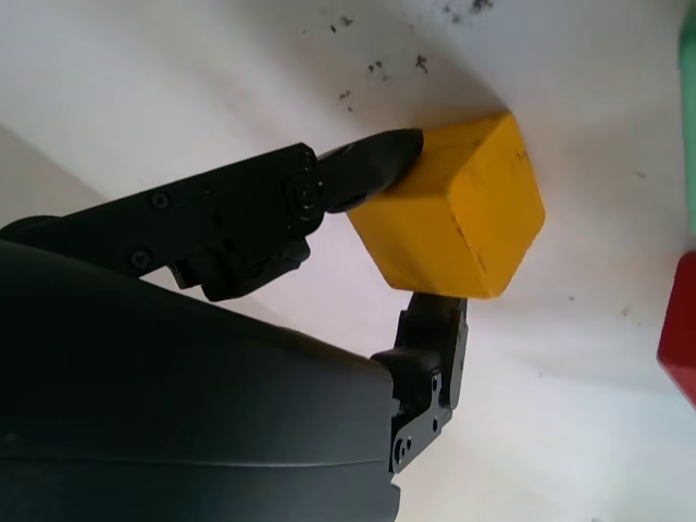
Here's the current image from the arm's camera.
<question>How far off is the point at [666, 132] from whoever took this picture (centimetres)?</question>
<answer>about 12.3 cm</answer>
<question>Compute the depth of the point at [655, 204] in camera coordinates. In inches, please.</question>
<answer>about 5.7 in</answer>
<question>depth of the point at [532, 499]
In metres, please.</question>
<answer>about 0.843 m</answer>
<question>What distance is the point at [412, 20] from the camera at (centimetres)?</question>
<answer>about 13.4 cm</answer>
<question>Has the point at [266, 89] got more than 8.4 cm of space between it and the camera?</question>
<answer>yes</answer>
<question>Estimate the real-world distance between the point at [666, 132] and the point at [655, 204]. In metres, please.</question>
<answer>about 0.032 m</answer>
